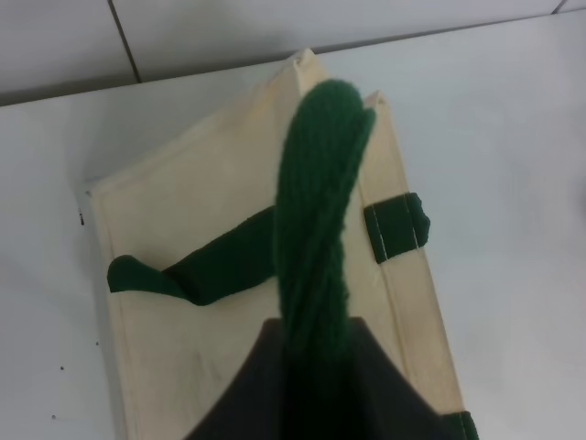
Would you say the surface at (33, 145) sits under 1000 millimetres away from the camera?
Options: Yes | No
Yes

What is the distance between the surface at (196, 185) and the surface at (50, 106), measured point to point?
Options: 68 millimetres | 207 millimetres | 143 millimetres | 99 millimetres
143 millimetres

How far does the surface at (33, 145) sit from the surface at (469, 333)?
Options: 395 millimetres | 1643 millimetres | 806 millimetres | 3351 millimetres
395 millimetres

How far apart, point to point, are the surface at (135, 322) and the surface at (208, 96)?
Options: 203 millimetres | 797 millimetres | 1578 millimetres | 402 millimetres
203 millimetres

Is the separation between the surface at (469, 333) and the camera under 200 millimetres?
Options: No | Yes
No

How far into the scene is the surface at (196, 185), counting from the camera?
Options: 653 millimetres | 460 millimetres | 324 millimetres
460 millimetres

depth of the surface at (208, 96)
Options: 493 millimetres | 748 millimetres
493 millimetres

